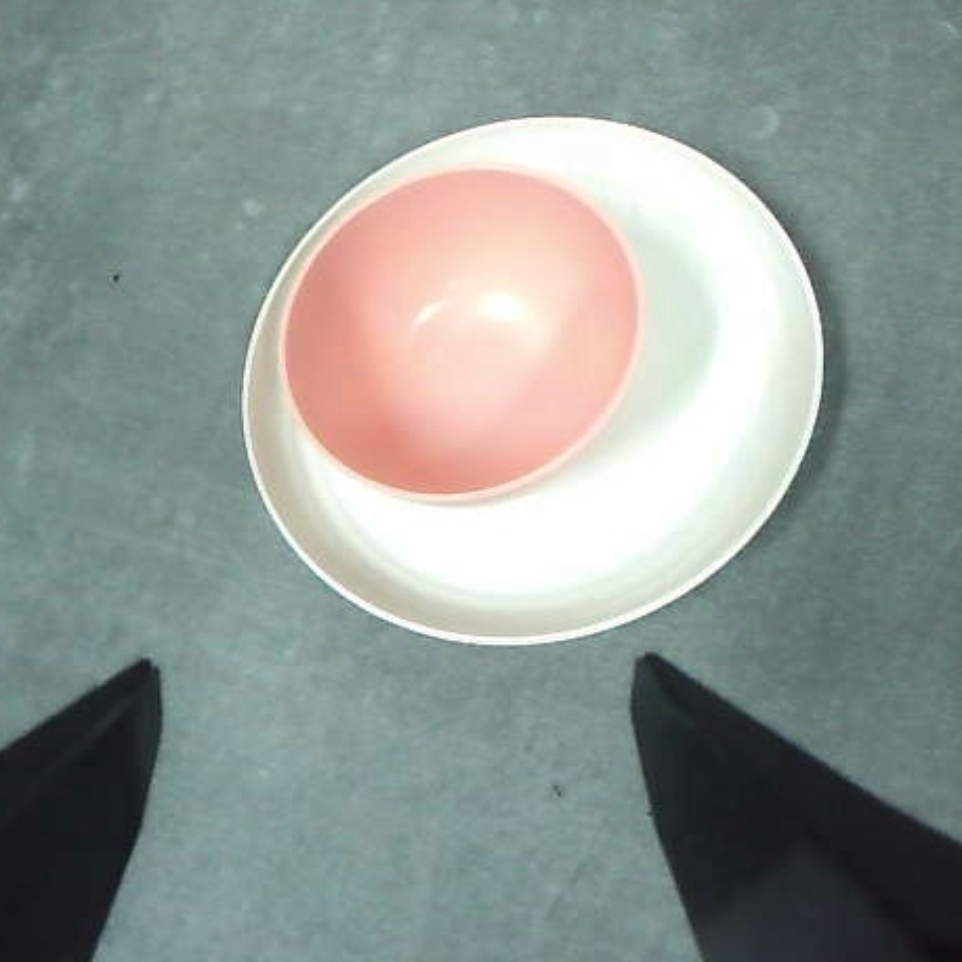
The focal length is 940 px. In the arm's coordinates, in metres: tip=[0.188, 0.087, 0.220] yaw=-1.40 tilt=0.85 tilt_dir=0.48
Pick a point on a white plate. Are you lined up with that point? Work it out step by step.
White plate: at (570, 557)
Where the gripper would land if lowered straight down: (597, 809)
Error right in the image ~ -0.002 m
Error up in the image ~ 0.079 m
Image right, in the arm's axes = (cos(yaw), sin(yaw)) = (cos(-1.40), sin(-1.40)) = (0.170, -0.985)
Image up, in the arm's axes = (-sin(yaw), cos(yaw)) = (0.985, 0.170)
Move = error right * image right + error up * image up = -0.002 * (0.170, -0.985) + 0.079 * (0.985, 0.170) = (0.077, 0.015) m
New position = tip + move = (0.188, 0.087) + (0.077, 0.015) = (0.265, 0.102) m
Distance to move = sqrt(0.077**2 + 0.015**2) = 0.078 m
Lined up (within 0.02 m)? 0.078 >= 0.02, so no
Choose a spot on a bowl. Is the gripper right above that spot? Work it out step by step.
Bowl: at (463, 318)
Where the gripper would land if lowered straight down: (597, 809)
Error right in the image ~ -0.035 m
Error up in the image ~ 0.179 m
Image right, in the arm's axes = (cos(yaw), sin(yaw)) = (cos(-1.40), sin(-1.40)) = (0.170, -0.985)
Image up, in the arm's axes = (-sin(yaw), cos(yaw)) = (0.985, 0.170)
Move = error right * image right + error up * image up = -0.035 * (0.170, -0.985) + 0.179 * (0.985, 0.170) = (0.170, 0.065) m
New position = tip + move = (0.188, 0.087) + (0.170, 0.065) = (0.358, 0.152) m
Distance to move = sqrt(0.170**2 + 0.065**2) = 0.182 m
Lined up (within 0.02 m)? 0.182 >= 0.02, so no
